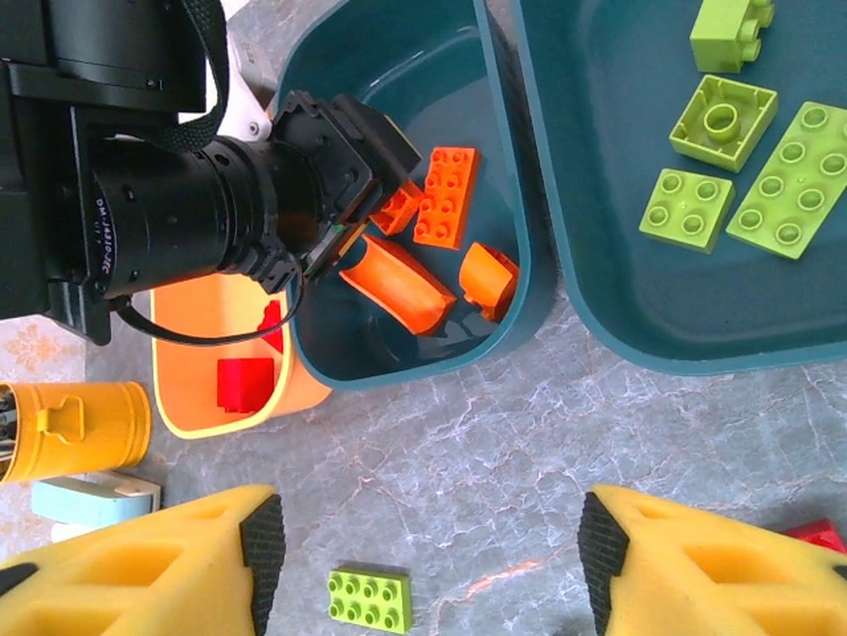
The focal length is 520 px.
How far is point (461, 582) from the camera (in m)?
0.310
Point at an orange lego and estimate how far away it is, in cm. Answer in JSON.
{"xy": [451, 179], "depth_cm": 32.8}
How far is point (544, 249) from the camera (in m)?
0.256
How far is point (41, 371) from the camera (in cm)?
65.8
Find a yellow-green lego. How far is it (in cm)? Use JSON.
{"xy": [690, 204], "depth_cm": 23.8}
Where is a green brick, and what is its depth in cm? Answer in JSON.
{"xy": [728, 115], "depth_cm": 23.3}
